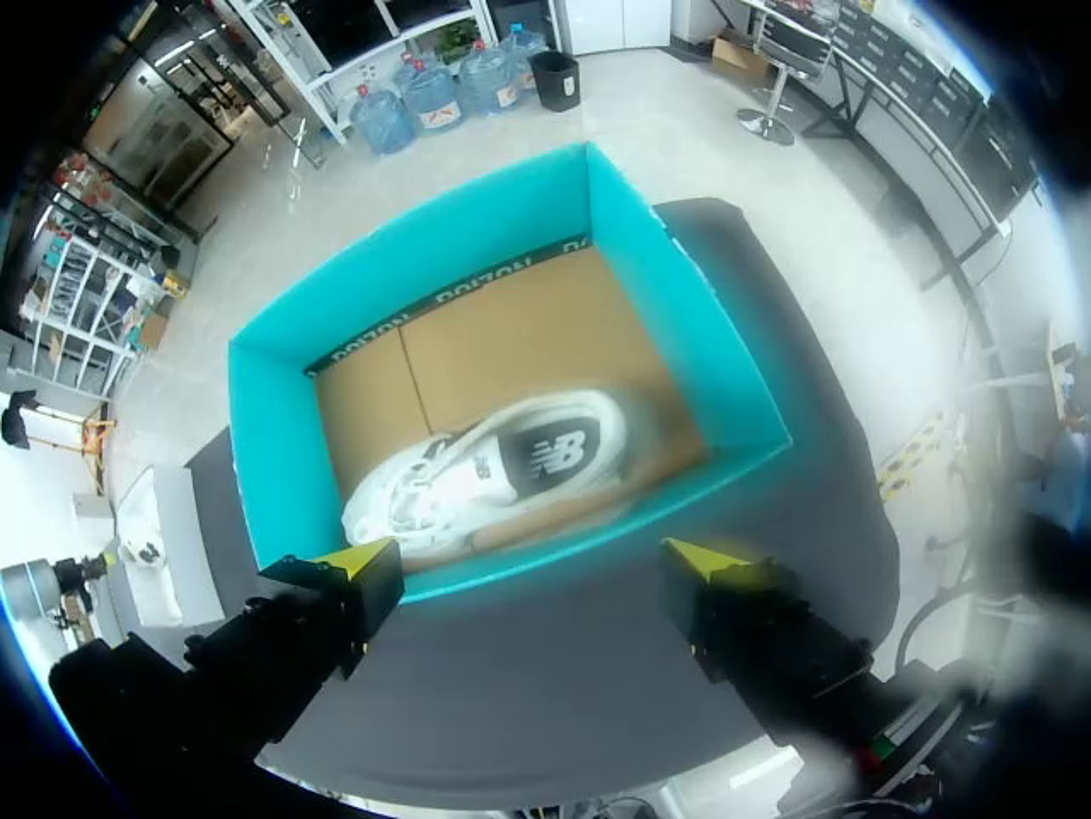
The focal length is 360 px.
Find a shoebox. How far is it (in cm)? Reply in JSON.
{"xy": [536, 280], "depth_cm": 38.4}
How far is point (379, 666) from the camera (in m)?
0.337
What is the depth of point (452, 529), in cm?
26.1
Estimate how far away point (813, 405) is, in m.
0.316
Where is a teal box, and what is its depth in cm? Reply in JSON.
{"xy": [563, 195], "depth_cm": 29.5}
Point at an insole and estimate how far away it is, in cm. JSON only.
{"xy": [542, 456], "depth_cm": 29.6}
